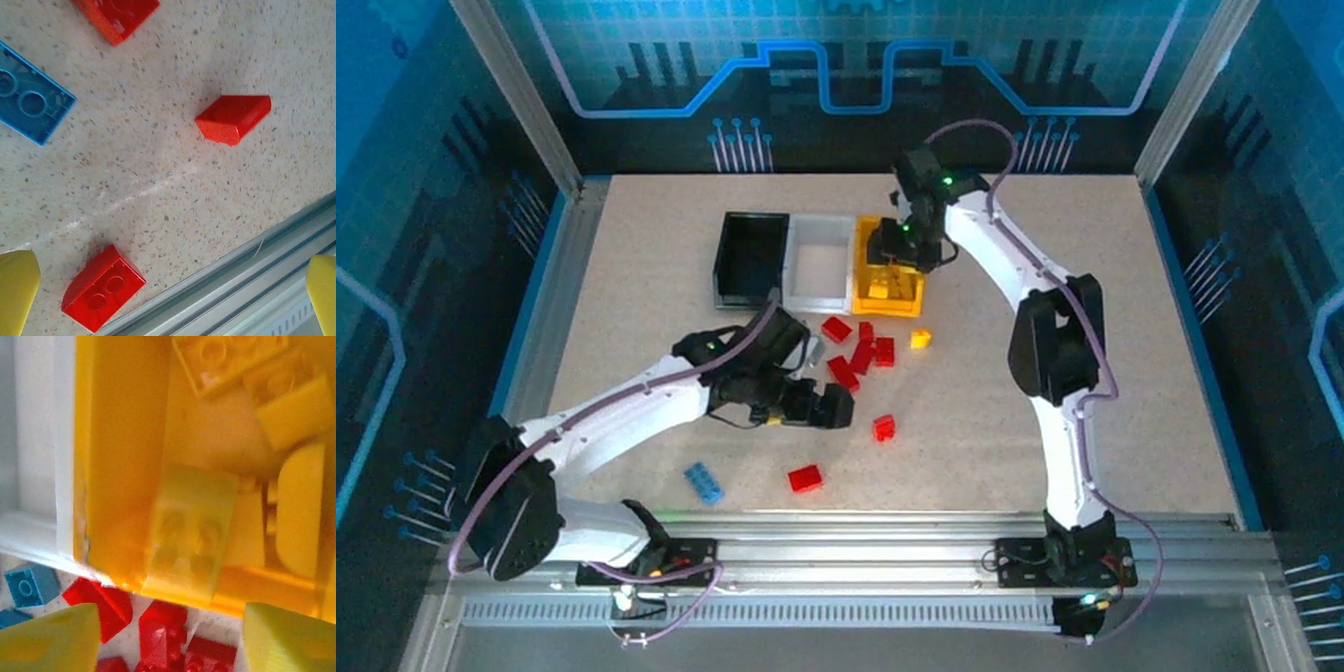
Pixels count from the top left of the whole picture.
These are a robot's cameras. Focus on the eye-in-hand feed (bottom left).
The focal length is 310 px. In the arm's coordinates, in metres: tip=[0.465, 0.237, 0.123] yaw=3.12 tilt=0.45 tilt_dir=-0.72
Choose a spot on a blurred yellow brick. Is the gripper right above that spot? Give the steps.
Blurred yellow brick: at (187, 537)
Spot straight below the gripper: (208, 561)
Offset right in the picture ≈ -0.009 m
Offset up in the picture ≈ 0.011 m
Picture right, in the arm's axes = (cos(yaw), sin(yaw)) = (cos(3.12), sin(3.12)) = (-1.000, 0.022)
Picture up, in the arm's axes = (-sin(yaw), cos(yaw)) = (-0.022, -1.000)
Move = offset right * picture right + offset up * picture up = -0.009 * (-1.000, 0.022) + 0.011 * (-0.022, -1.000) = (0.009, -0.011) m
Target = tip + move = (0.465, 0.237) + (0.009, -0.011) = (0.474, 0.226) m
Distance to move = sqrt(0.009^2 + (-0.011)^2) = 0.014 m
Lined up (within 0.02 m)? 0.014 < 0.02, so yes
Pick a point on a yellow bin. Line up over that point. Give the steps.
Yellow bin: at (118, 447)
Spot straight below the gripper: (208, 561)
Offset right in the picture ≈ -0.043 m
Offset up in the picture ≈ 0.052 m
Picture right, in the arm's axes = (cos(yaw), sin(yaw)) = (cos(3.12), sin(3.12)) = (-1.000, 0.022)
Picture up, in the arm's axes = (-sin(yaw), cos(yaw)) = (-0.022, -1.000)
Move = offset right * picture right + offset up * picture up = -0.043 * (-1.000, 0.022) + 0.052 * (-0.022, -1.000) = (0.042, -0.053) m
Target = tip + move = (0.465, 0.237) + (0.042, -0.053) = (0.507, 0.184) m
Distance to move = sqrt(0.042^2 + (-0.053)^2) = 0.068 m
Lined up to begin with (within 0.02 m)? 0.068 >= 0.02, so no
